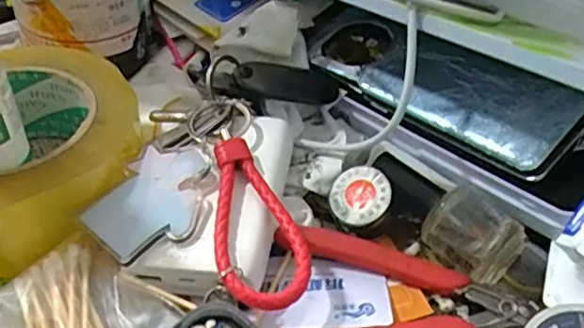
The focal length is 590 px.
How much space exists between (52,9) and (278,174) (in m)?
0.174

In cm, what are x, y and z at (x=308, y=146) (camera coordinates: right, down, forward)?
(0.9, -1.0, 32.5)

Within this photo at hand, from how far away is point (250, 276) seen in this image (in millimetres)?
250

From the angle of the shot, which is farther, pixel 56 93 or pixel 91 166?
pixel 56 93

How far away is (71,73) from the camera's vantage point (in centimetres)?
32.2

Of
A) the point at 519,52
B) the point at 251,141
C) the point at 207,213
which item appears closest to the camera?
the point at 519,52

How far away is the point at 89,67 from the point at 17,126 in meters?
0.063

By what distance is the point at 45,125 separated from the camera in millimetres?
342

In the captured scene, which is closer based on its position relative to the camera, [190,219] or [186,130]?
[190,219]

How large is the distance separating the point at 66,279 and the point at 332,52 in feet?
0.676

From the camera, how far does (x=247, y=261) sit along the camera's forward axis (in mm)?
251

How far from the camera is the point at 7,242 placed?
0.877 feet

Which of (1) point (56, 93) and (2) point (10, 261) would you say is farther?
(1) point (56, 93)

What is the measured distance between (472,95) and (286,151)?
0.101m

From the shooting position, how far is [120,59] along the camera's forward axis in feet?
1.255

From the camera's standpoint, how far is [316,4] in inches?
15.96

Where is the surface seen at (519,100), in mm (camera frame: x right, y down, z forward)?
(113, -32, 294)

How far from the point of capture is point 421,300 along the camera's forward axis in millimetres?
266

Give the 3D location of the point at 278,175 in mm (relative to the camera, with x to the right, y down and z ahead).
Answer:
(-7, 6, 294)

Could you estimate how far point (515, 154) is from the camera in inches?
10.84

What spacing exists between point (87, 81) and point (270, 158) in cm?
10.8

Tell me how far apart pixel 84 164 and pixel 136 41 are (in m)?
0.150

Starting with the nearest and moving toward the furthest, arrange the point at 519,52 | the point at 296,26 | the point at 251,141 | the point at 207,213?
the point at 519,52 → the point at 207,213 → the point at 251,141 → the point at 296,26
